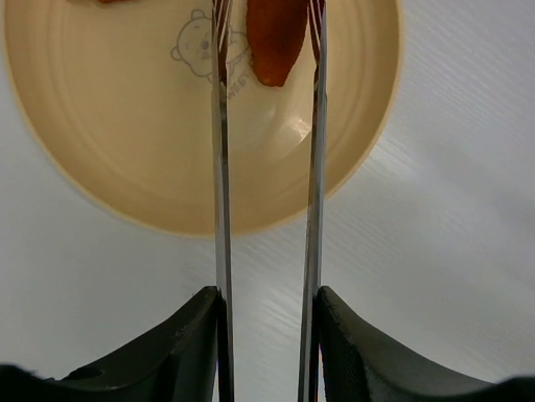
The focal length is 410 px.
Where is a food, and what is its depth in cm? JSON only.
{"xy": [275, 14], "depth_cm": 20.9}
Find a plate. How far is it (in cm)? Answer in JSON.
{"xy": [113, 87], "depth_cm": 22.2}
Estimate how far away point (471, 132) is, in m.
0.246
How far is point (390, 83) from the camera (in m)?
0.217
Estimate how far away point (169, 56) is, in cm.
22.3
